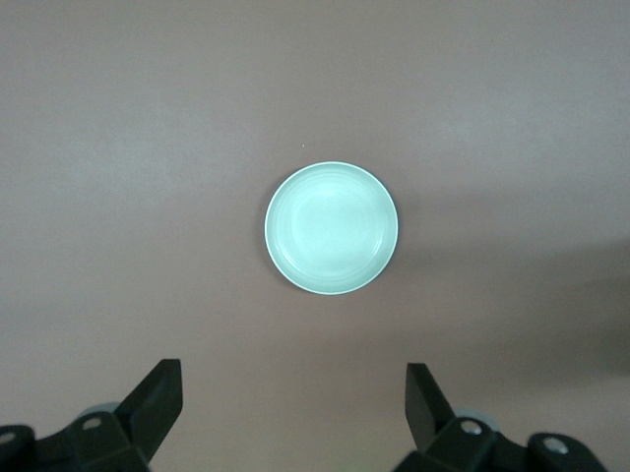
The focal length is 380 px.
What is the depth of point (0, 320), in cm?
50.6
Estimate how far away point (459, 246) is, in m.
0.538
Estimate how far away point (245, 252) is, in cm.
54.4
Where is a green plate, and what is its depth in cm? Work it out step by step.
Position in the image: (331, 221)
Opposite edges: (331, 161), (331, 294)
Span in pixels = 294 − 161 = 133 px
Physical span ≈ 18.3 cm
Depth = focal length × physical span / span in pixels = 380 × 18.3 / 133 = 52.3 cm
